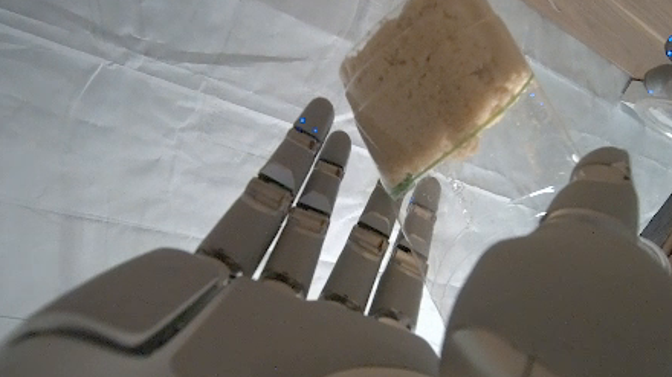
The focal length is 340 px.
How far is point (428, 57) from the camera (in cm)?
10.8
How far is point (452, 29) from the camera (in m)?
0.105
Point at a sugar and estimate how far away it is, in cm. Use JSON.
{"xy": [436, 74], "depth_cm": 10.8}
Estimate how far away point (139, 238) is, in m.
0.609
